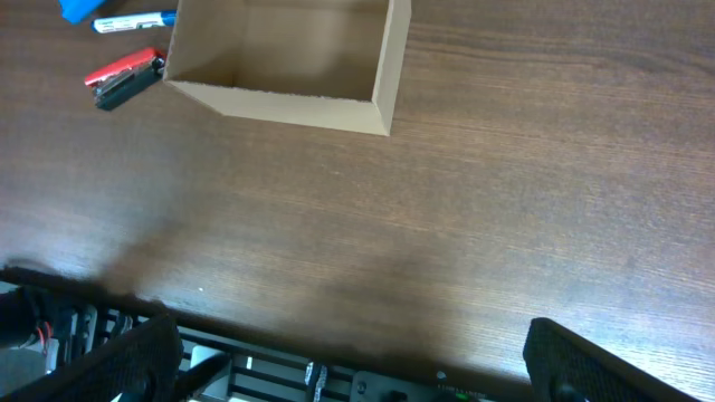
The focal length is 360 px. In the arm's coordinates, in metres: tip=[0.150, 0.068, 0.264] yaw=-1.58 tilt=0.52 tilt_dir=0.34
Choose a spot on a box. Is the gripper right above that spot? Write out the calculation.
Box: pixel (279, 60)
Going straight down, the gripper lands at: (408, 249)
Error right in the image ≈ -0.142 m
Error up in the image ≈ 0.208 m
Image right, in the arm's axes = (cos(yaw), sin(yaw)) = (cos(-1.58), sin(-1.58)) = (-0.009, -1.000)
Image up, in the arm's axes = (-sin(yaw), cos(yaw)) = (1.000, -0.009)
Move = error right * image right + error up * image up = -0.142 * (-0.009, -1.000) + 0.208 * (1.000, -0.009) = (0.209, 0.140) m
Goal = tip + move = (0.150, 0.068) + (0.209, 0.140) = (0.359, 0.208) m
Distance to move = sqrt(0.209^2 + 0.140^2) = 0.252 m
Lined up (within 0.02 m)? 0.252 >= 0.02, so no
